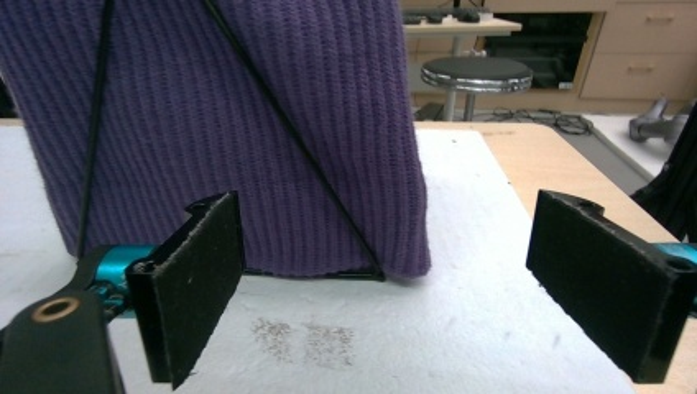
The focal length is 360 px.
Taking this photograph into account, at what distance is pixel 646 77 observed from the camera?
2220 millimetres

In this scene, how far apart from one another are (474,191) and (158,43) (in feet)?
0.785

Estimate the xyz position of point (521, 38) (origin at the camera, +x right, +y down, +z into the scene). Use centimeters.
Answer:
(110.9, -101.0, 227.2)

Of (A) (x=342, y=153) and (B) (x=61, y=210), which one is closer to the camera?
(A) (x=342, y=153)

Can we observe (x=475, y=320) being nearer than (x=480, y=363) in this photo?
No

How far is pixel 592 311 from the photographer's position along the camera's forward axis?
7.9cm

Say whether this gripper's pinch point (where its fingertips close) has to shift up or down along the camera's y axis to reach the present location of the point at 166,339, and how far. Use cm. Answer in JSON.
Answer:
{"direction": "down", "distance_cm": 1.9}

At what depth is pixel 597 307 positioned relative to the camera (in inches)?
3.04

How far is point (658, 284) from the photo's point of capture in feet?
0.207

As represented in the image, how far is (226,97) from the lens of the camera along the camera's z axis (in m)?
0.168

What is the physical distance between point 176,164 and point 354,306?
11.8 cm

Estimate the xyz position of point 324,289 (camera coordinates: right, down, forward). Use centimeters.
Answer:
(-1.4, 5.3, 20.3)

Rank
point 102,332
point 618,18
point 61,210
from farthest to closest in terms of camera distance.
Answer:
point 618,18 → point 61,210 → point 102,332

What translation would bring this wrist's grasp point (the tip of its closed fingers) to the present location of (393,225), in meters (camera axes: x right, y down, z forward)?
(0.014, 0.008, 0.069)

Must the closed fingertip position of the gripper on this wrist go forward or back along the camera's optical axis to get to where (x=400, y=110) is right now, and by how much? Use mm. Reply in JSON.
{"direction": "forward", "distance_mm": 49}

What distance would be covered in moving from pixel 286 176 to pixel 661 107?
2.518 m

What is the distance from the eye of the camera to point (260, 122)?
17.2 centimetres

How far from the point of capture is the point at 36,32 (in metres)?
0.153

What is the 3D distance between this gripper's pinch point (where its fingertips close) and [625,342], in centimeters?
6.6

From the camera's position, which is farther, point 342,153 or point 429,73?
point 429,73

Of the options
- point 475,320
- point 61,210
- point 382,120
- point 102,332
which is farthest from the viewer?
point 61,210

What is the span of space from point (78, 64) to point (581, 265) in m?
0.207

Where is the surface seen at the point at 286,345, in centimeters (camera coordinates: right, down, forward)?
(-3.0, 7.2, 17.1)

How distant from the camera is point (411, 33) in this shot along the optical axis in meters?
1.308

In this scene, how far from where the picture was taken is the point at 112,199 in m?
0.198

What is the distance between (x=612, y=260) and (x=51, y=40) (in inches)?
8.56
